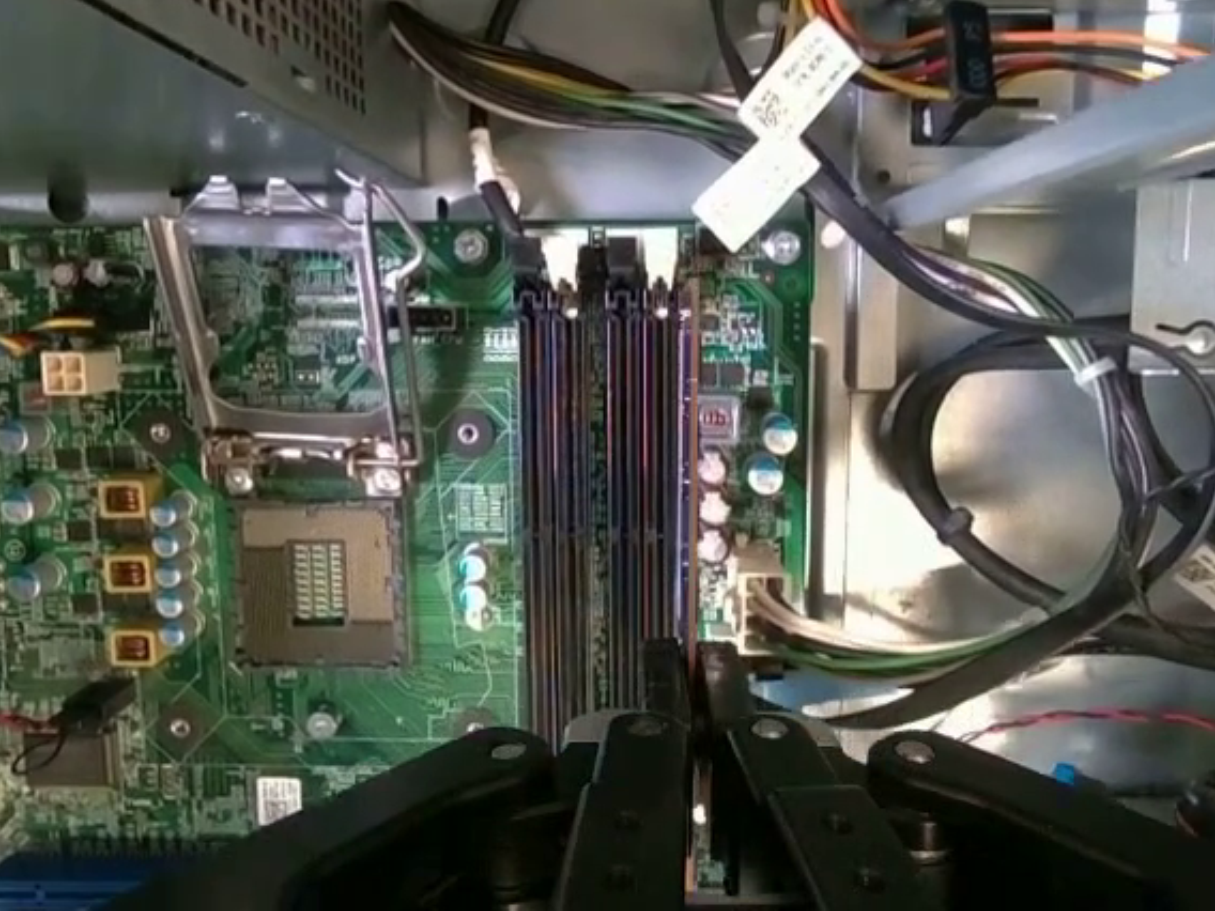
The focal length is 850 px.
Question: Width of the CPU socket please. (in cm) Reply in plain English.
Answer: That'd be about 4.1 centimeters.

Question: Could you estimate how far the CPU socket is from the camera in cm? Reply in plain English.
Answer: Somewhere near 20.7 centimeters.

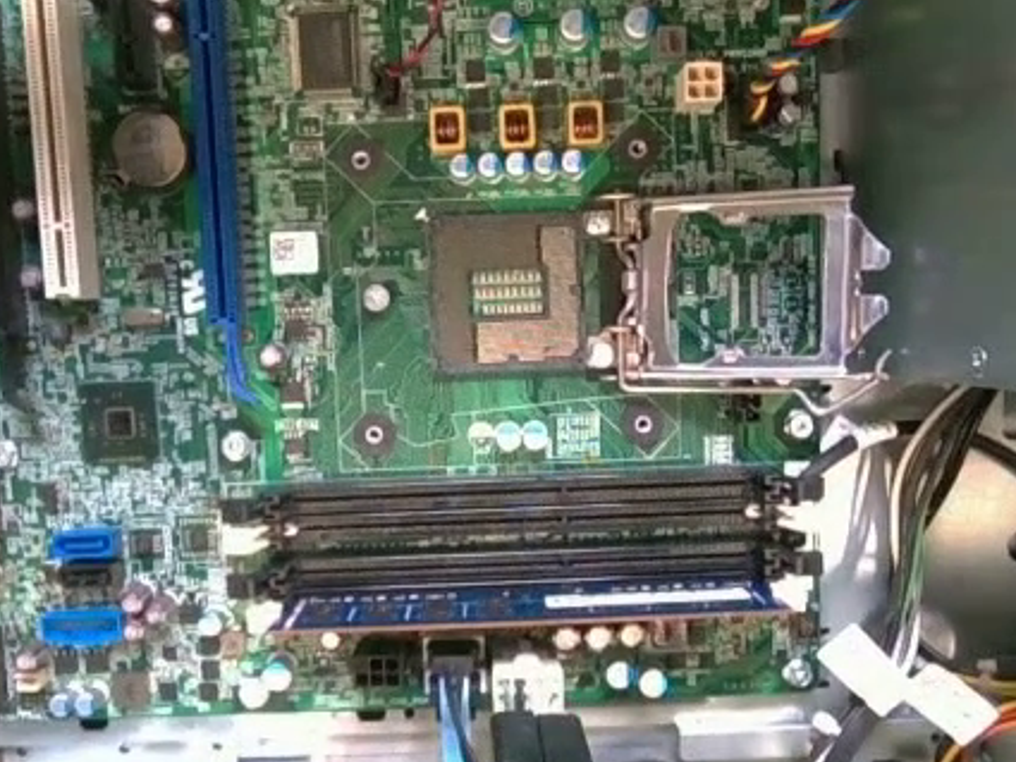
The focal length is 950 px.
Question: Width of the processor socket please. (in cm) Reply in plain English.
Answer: That'd be about 4.1 centimeters.

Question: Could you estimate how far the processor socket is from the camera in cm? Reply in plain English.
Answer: Somewhere near 26.2 centimeters.

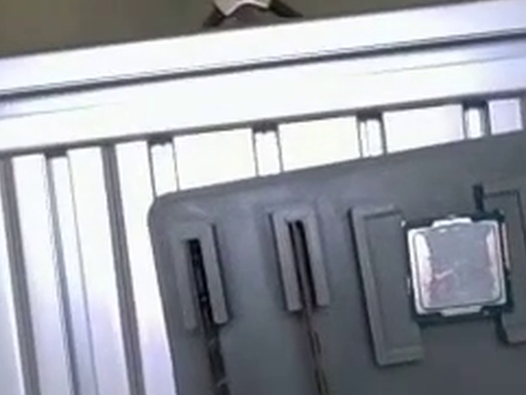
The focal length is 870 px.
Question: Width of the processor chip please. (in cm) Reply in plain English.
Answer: That'd be about 3.4 centimeters.

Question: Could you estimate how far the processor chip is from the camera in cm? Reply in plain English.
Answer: Somewhere near 30.3 centimeters.

